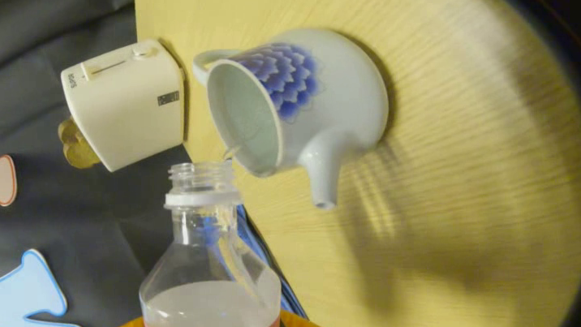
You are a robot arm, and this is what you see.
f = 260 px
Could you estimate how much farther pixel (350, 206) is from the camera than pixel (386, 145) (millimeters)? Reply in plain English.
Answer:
I'd say 50 mm.
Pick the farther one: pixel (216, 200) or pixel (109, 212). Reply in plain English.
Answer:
Pixel (109, 212), I'd say.
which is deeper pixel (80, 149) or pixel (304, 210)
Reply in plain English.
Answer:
Pixel (80, 149) is further.
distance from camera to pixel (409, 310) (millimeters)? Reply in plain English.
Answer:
Estimated at 176 mm.
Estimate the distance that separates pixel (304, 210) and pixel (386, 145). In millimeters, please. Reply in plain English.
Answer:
roughly 133 mm
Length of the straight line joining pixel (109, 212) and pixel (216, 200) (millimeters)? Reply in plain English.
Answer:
About 423 mm.
